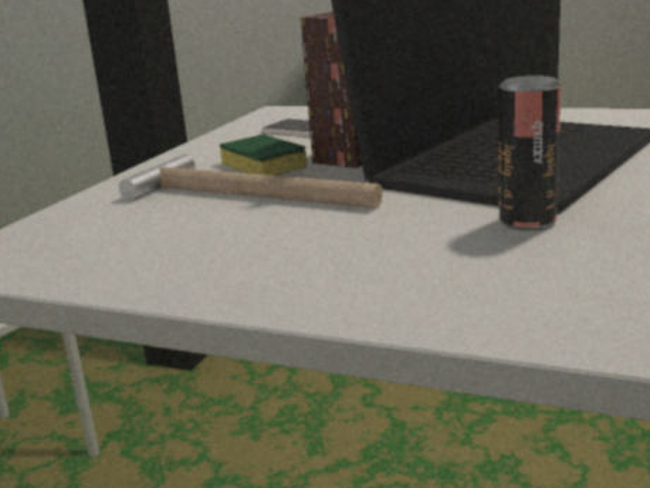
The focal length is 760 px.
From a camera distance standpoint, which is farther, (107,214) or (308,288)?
(107,214)

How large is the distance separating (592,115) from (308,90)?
1.460ft

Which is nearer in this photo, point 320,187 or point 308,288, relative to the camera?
point 308,288

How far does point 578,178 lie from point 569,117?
1.134 feet

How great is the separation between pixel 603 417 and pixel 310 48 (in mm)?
1453

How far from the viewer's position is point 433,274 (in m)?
0.620

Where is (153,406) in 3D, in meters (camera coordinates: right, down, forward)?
(-0.486, 0.461, 2.166)

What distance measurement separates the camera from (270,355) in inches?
22.02

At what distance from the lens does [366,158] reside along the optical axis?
84.2 cm

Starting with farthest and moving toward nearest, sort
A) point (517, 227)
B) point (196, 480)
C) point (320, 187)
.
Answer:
point (196, 480) → point (320, 187) → point (517, 227)

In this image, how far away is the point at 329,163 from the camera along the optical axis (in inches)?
37.41

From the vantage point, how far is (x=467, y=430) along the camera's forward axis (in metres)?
1.952

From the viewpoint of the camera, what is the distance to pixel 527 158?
2.184 ft

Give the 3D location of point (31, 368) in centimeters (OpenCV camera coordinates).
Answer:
(-93.3, 39.5, 242.6)

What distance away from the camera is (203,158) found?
1.035 metres

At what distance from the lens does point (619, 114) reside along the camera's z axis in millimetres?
1096

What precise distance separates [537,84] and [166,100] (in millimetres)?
1600
